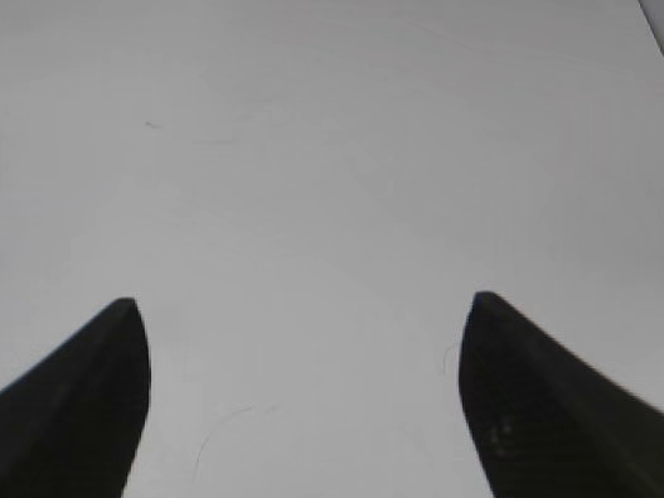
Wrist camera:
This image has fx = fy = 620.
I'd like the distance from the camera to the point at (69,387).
87 millimetres
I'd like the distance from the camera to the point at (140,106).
448 millimetres
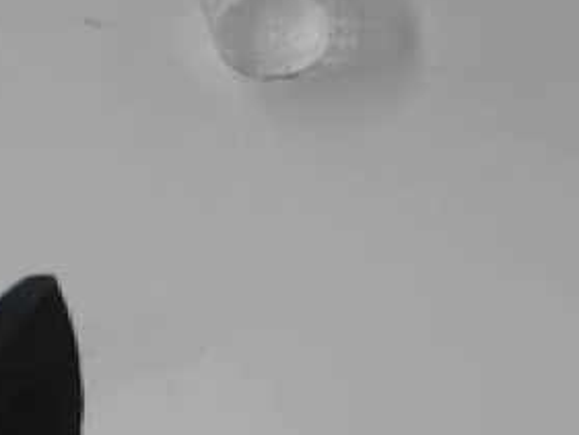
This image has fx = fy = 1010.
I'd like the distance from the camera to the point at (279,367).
349 millimetres
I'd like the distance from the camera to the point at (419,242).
369 millimetres
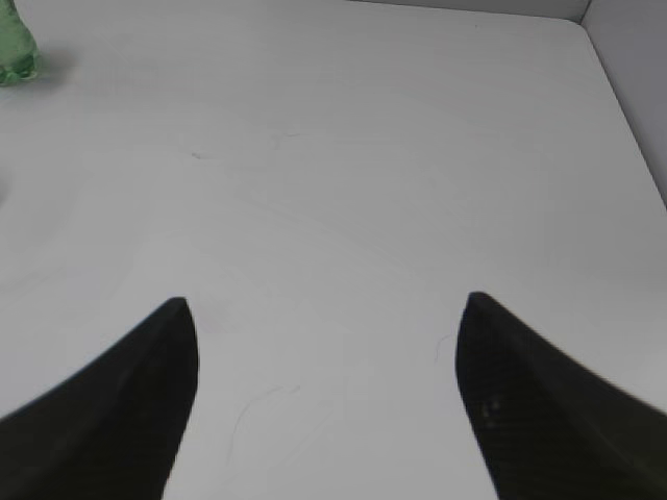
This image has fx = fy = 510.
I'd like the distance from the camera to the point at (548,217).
418 millimetres
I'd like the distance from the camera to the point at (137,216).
403 millimetres
